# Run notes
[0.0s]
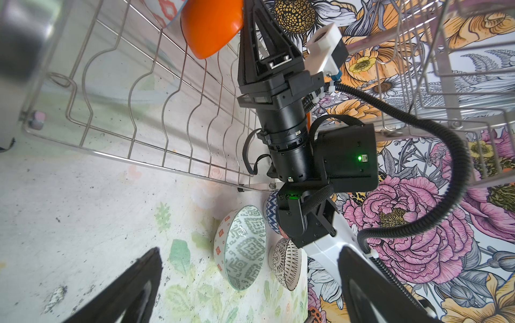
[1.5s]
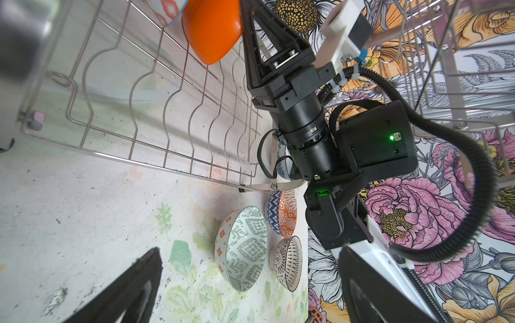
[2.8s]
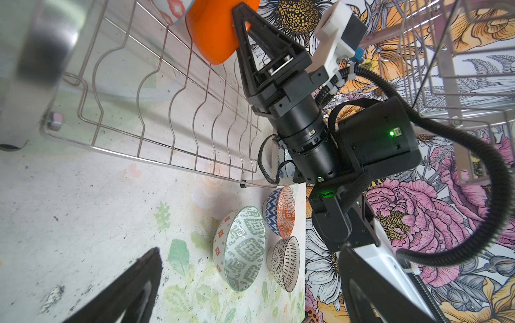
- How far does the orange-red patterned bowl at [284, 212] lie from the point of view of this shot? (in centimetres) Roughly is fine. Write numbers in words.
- fifty centimetres
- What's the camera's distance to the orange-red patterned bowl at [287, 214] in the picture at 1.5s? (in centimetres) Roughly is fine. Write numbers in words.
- forty-nine centimetres
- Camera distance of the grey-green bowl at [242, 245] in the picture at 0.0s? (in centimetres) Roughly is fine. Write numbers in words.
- thirty-five centimetres
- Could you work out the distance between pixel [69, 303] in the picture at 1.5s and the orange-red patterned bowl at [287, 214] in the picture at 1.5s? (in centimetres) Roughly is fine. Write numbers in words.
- forty-two centimetres
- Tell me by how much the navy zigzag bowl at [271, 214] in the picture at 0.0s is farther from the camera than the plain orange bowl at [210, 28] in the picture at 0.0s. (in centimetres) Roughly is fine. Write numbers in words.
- twenty-two centimetres
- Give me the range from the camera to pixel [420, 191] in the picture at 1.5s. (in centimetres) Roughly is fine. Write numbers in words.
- sixty-five centimetres
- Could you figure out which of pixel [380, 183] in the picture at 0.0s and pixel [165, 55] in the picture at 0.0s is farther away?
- pixel [380, 183] in the picture at 0.0s
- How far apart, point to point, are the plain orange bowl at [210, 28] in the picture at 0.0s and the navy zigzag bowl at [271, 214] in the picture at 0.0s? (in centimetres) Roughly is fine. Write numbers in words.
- thirty-five centimetres
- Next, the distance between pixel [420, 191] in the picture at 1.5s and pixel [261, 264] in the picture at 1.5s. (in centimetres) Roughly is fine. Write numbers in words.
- sixty-eight centimetres
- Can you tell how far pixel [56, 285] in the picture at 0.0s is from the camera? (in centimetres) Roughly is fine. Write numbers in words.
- sixteen centimetres
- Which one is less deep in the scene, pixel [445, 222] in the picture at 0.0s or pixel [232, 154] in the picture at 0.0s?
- pixel [232, 154] in the picture at 0.0s
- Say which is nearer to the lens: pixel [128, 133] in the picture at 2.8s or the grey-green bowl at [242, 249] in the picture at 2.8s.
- pixel [128, 133] in the picture at 2.8s
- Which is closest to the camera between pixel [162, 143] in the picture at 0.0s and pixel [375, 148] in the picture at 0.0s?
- pixel [375, 148] in the picture at 0.0s
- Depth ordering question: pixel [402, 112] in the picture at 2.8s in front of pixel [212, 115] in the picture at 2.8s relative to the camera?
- yep
